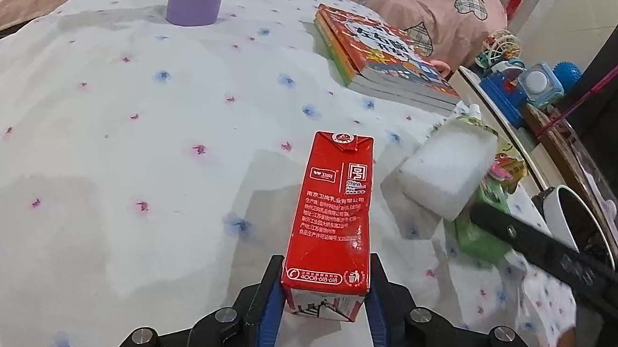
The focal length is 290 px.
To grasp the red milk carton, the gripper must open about 1.2 inches.
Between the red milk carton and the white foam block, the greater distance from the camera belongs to the white foam block.
